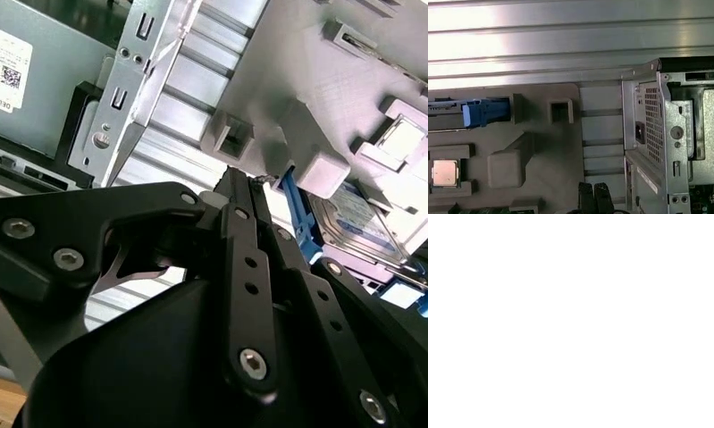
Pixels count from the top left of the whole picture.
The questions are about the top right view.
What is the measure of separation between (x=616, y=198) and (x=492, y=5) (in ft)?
1.013

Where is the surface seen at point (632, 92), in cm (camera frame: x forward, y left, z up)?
(36.7, -8.0, 1.9)

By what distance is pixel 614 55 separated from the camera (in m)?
0.378

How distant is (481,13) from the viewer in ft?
1.231

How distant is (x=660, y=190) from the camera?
0.735ft

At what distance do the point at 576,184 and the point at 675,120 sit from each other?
8.17 inches

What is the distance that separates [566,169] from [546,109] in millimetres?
83

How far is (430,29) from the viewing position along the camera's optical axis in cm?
37.6

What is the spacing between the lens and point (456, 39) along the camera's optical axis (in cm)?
37.7

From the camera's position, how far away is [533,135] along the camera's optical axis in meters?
0.377

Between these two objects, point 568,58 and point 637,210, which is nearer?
point 637,210

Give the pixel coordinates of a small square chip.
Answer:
[445, 173]

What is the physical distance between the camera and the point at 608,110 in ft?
1.252

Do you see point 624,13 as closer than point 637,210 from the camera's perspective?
No

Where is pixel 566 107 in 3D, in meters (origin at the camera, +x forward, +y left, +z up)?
(0.360, 0.005, -0.001)

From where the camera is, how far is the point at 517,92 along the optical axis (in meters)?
0.376

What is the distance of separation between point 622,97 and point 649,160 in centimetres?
9.7

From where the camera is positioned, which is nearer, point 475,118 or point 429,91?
point 475,118
